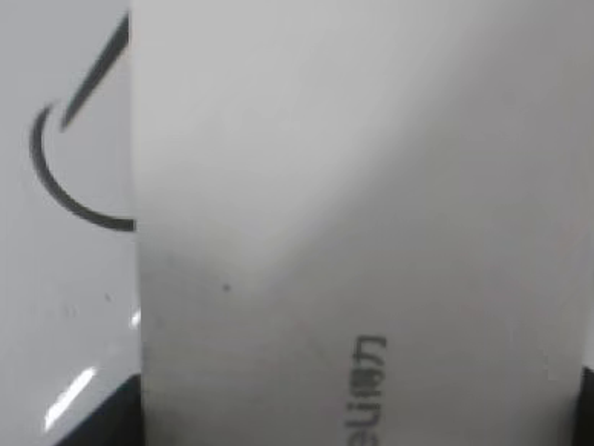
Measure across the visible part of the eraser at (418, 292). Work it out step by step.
Actual size ≈ 6.3 cm
Edges: (141, 292), (591, 292)
Size in pixels = 591 - 141 = 450 px
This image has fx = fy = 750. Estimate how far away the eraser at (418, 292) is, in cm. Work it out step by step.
Depth = focal length × actual size / size in pixels = 750 × 6.3 / 450 = 10.5 cm
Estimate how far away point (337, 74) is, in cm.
10.1
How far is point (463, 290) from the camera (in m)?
0.107
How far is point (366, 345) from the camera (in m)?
0.108
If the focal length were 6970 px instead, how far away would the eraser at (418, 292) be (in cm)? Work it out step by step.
Depth = focal length × actual size / size in pixels = 6970 × 6.3 / 450 = 97.6 cm
